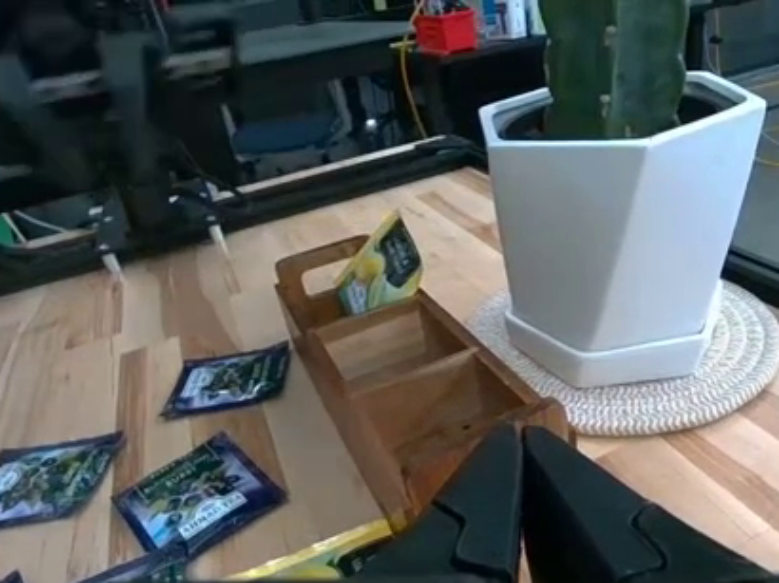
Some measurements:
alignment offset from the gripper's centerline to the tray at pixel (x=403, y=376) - 0.044 m to the left, 0.064 m down.
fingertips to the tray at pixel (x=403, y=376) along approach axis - 0.180 m.
